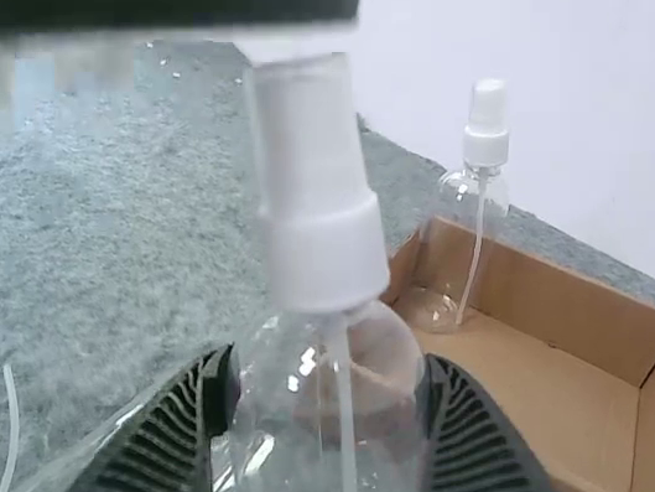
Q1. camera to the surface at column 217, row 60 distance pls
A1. Depth: 0.691 m.

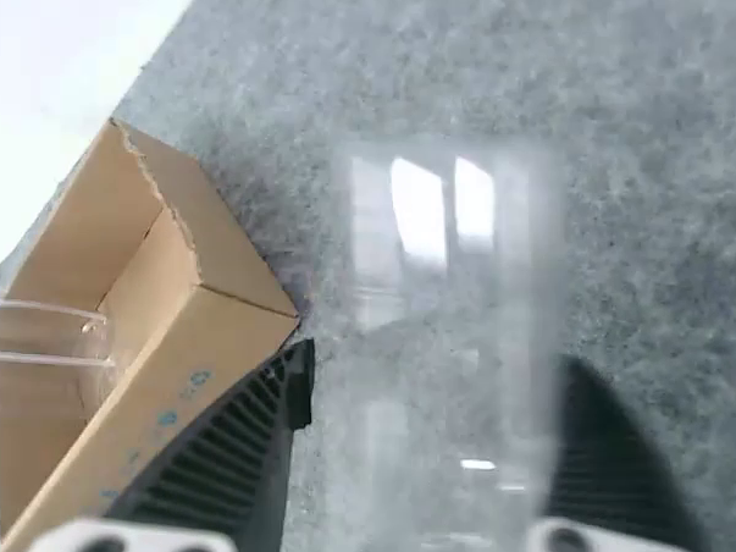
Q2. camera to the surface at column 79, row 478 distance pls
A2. Depth: 0.224 m.

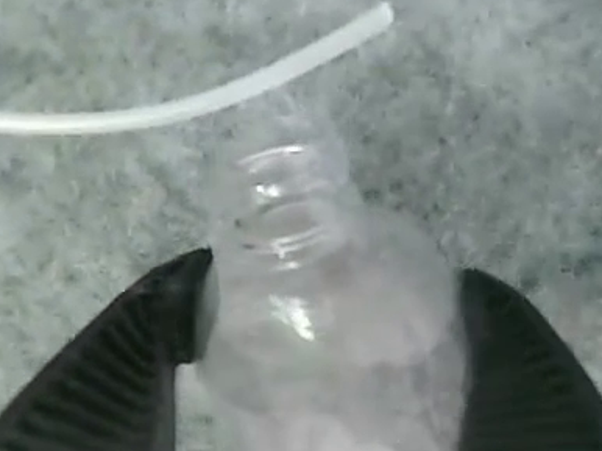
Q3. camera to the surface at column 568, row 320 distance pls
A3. Depth: 0.149 m.

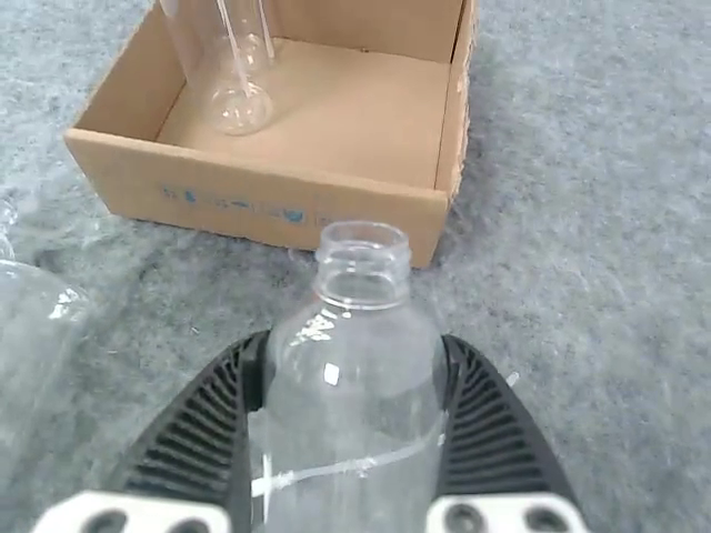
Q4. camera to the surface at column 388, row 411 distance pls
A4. Depth: 0.117 m.

